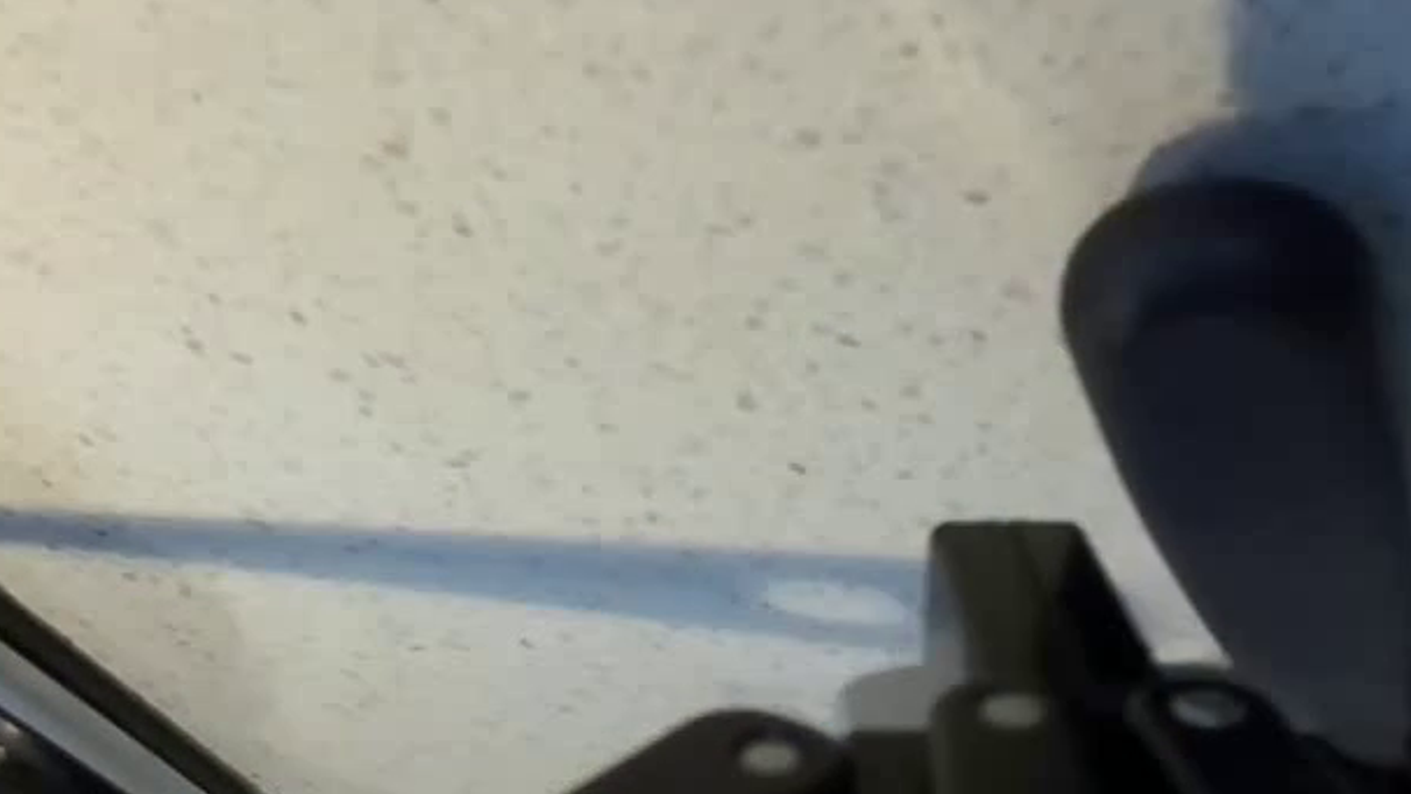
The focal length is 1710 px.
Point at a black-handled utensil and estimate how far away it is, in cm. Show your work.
Position in the image: (1260, 397)
Edge pixels: (1129, 495), (1404, 445)
Span in the image = √((1404 - 1129)² + (495 - 445)²) = 280 px
Actual span ≈ 2.8 cm
Distance from the camera = focal length · actual span / span in the image = 1710 · 2.8 / 280 = 17.1 cm
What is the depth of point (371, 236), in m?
0.20
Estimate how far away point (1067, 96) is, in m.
0.16
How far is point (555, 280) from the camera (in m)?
0.20
